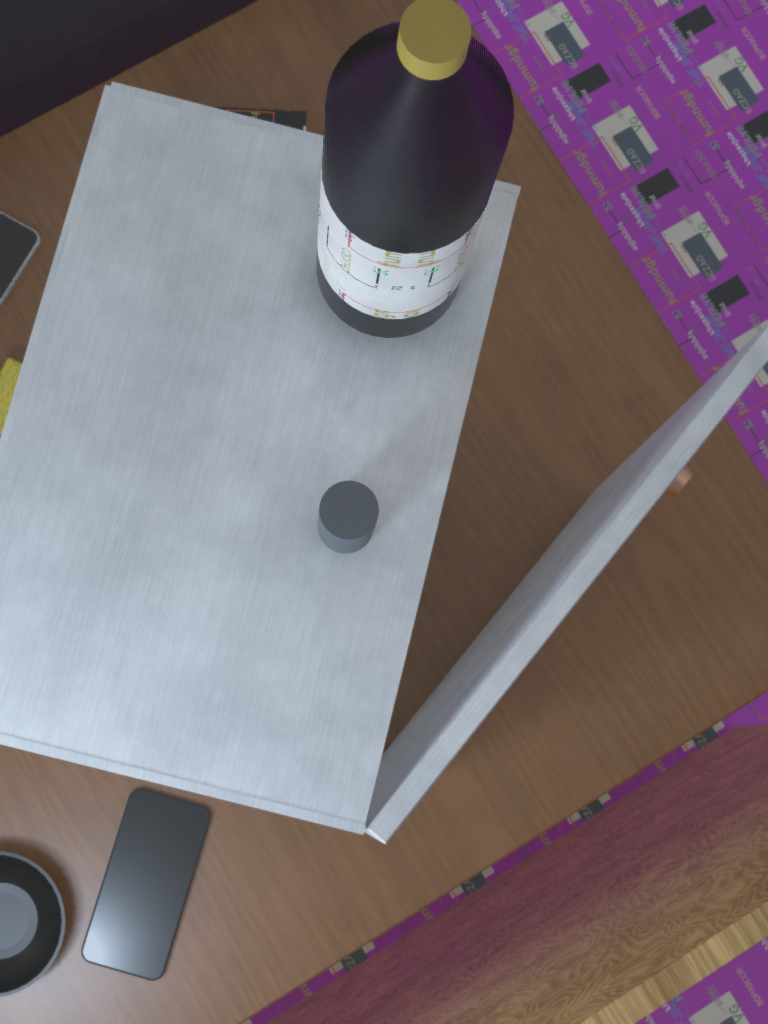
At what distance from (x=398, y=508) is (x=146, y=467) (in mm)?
150

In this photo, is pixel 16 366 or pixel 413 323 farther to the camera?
pixel 16 366

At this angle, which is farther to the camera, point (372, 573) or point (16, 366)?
point (16, 366)

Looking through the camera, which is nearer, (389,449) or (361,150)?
(361,150)

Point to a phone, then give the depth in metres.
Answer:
[146,884], 1.458 metres

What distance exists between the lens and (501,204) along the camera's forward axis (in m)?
0.985

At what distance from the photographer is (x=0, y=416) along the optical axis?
59.12 inches

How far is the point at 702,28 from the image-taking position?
7.733 feet

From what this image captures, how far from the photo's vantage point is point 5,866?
56.82 inches

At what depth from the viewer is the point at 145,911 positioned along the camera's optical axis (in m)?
1.454

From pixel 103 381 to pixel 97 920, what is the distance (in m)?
0.675

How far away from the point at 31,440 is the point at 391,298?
231mm

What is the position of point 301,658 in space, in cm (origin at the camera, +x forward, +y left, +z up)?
(93.1, 4.8, -8.5)

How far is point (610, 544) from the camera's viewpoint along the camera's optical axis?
37.52 inches

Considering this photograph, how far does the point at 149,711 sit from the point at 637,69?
1687 millimetres

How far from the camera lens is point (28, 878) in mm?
1446

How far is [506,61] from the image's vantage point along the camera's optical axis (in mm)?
2330

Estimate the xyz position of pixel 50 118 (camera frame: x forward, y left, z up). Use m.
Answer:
(1.584, 0.329, 0.388)
